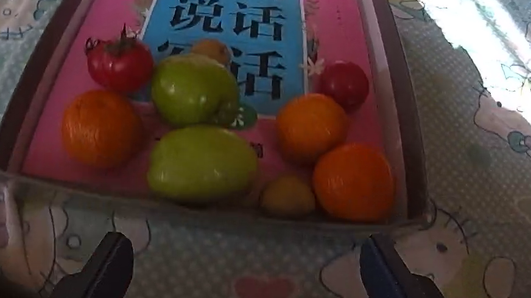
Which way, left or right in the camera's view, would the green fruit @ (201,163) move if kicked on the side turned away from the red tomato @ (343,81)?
Right
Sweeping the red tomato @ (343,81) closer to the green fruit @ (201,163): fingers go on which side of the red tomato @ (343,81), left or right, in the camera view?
Right
